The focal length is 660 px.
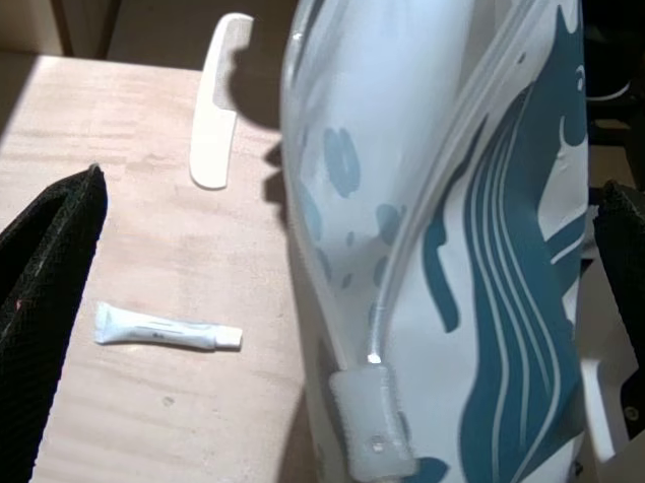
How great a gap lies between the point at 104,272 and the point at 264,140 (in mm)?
130

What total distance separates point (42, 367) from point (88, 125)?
0.338 metres

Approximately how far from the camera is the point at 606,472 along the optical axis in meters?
0.372

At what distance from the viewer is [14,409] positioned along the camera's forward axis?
8.6 centimetres

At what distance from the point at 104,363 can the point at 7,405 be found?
24.6 cm

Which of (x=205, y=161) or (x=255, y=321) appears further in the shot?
(x=205, y=161)

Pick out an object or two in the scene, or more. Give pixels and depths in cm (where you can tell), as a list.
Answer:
- zip slider (368,422)
- small white tube (168,332): 32.5 cm

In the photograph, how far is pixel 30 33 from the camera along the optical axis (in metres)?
0.422

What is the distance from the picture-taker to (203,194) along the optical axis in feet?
1.261

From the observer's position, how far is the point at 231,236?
0.370m

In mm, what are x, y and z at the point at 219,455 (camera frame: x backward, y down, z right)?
(-301, 97, -46)

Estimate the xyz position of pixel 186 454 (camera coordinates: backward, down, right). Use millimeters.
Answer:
(-299, 96, -61)

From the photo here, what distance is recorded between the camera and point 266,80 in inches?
17.35

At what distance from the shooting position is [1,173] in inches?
14.81

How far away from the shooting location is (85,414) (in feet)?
0.995

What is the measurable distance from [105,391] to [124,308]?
4.4 cm
